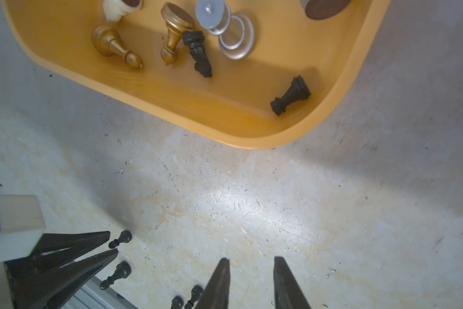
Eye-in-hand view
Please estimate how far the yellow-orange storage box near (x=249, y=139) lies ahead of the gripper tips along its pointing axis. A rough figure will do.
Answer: 2 cm
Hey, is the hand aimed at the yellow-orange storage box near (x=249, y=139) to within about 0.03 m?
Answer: No
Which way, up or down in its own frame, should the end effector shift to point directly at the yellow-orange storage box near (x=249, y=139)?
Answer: Up
